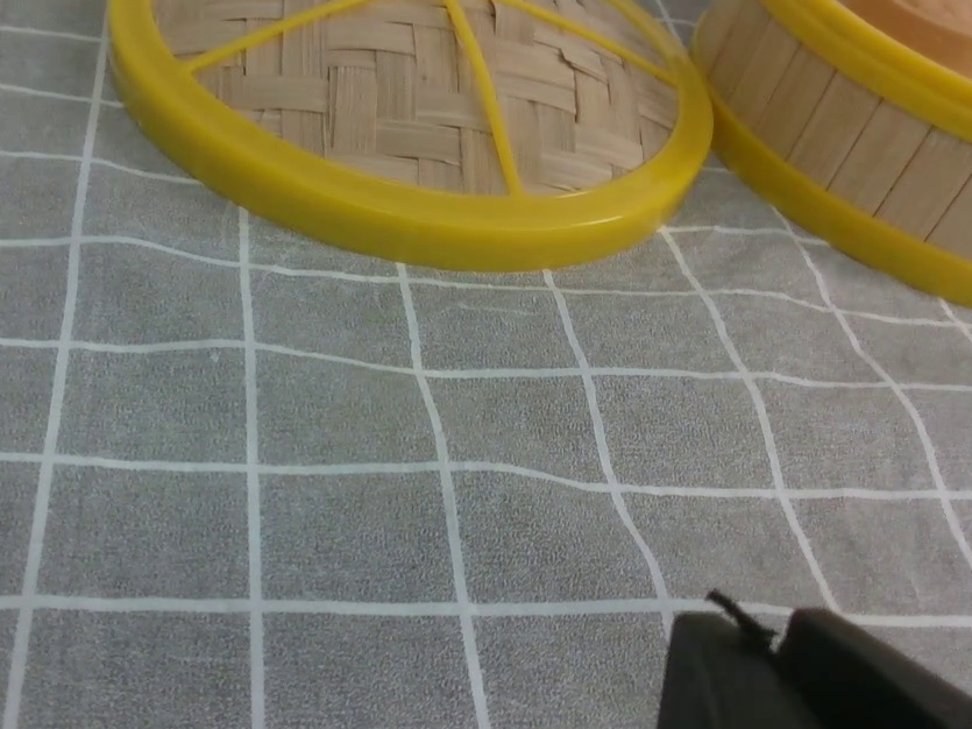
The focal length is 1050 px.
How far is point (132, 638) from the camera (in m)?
0.223
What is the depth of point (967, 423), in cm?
32.5
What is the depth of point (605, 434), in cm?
29.3
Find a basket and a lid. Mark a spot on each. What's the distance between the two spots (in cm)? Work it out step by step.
Basket: at (891, 168), depth ≈ 36.0 cm
Lid: at (403, 120), depth ≈ 34.1 cm
Offset across the image ≈ 16.7 cm
Depth offset = 36.0 - 34.1 = 1.9 cm
Total distance = √(offset across the image² + depth offset²) = √(16.7² + 1.9²) = 16.8 cm
